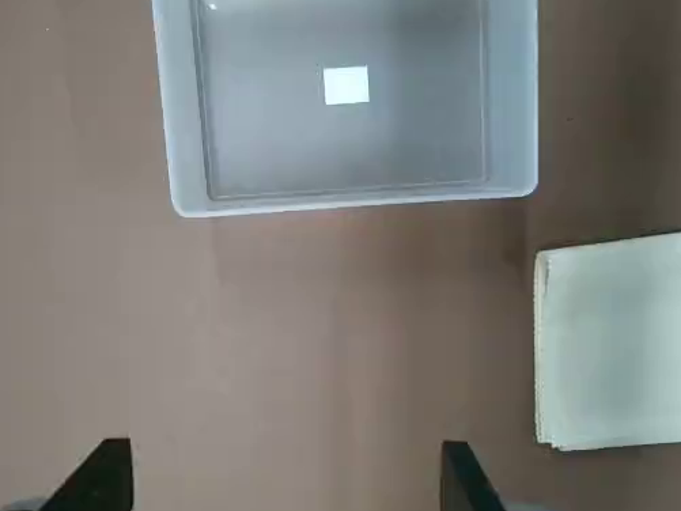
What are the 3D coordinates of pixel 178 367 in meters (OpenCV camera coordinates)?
(-0.180, 0.125, 0.576)

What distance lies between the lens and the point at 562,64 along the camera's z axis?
557mm

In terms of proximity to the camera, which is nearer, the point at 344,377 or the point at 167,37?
the point at 167,37

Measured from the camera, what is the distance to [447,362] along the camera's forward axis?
1.930 ft

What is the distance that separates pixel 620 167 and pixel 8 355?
69.7 cm

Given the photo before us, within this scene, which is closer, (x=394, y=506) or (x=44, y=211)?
(x=44, y=211)

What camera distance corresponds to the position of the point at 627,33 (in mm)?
557

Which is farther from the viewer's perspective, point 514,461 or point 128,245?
point 514,461

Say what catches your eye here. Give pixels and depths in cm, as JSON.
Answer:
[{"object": "small white label", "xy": [347, 83], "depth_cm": 55.1}]

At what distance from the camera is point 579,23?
0.553 m

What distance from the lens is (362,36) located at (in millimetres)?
546

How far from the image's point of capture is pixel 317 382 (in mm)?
584

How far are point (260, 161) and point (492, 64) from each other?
0.255 metres

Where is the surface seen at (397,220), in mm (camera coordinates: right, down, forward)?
(60, -36, 568)

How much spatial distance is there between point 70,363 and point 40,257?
122 mm

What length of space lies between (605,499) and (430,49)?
0.546 metres

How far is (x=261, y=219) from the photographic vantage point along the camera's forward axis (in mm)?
562

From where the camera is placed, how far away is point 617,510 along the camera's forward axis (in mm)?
615
